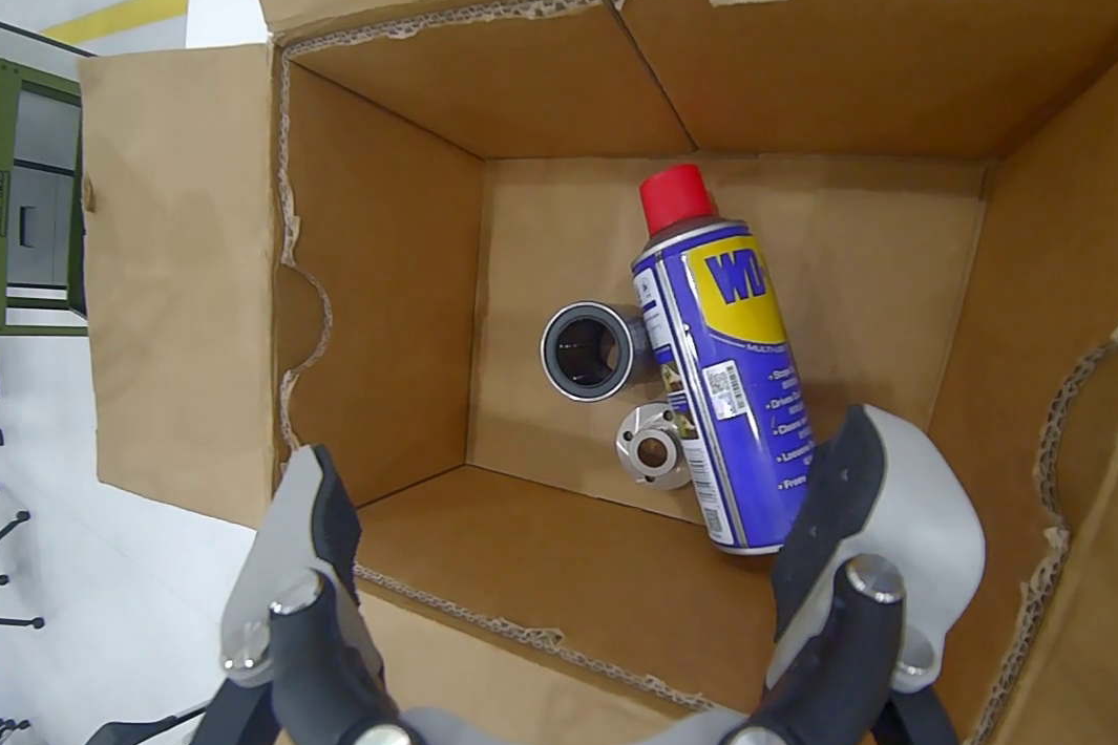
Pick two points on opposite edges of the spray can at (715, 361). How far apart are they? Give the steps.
Physical size ≈ 6.2 cm
Edge pixels: (664, 377), (786, 340)
Apparent size = sqrt((786 - 664)^2 + (377 - 340)^2) = 127 px
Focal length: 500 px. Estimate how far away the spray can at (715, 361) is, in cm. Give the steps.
Distance = focal length * physical size / apparent size = 500 * 6.2 / 127 = 24.4 cm
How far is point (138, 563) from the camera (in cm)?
177.3
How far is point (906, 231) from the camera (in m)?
0.250
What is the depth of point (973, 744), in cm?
14.1
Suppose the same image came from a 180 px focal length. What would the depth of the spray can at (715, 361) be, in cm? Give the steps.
Distance = focal length * physical size / apparent size = 180 * 6.2 / 127 = 8.8 cm
